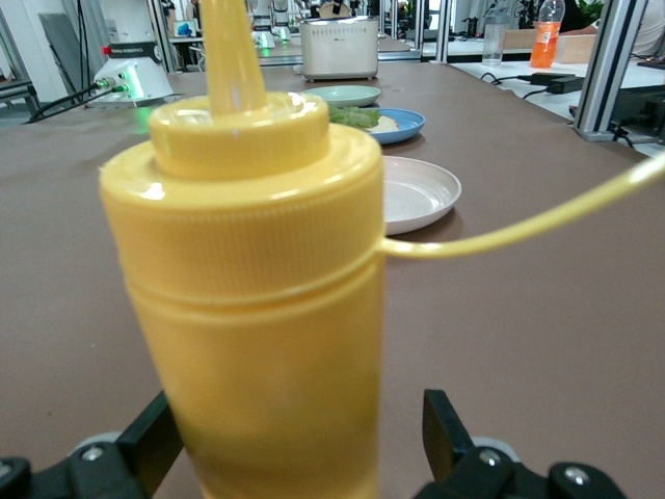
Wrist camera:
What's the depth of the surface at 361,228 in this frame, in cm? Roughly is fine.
9 cm.
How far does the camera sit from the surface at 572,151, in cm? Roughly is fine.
60 cm.
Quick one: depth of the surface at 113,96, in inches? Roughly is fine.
43 in.
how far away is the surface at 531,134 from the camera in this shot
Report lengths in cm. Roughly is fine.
69 cm.
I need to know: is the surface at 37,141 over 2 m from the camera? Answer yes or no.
No.
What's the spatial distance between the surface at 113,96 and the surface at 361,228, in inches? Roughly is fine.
49 in.
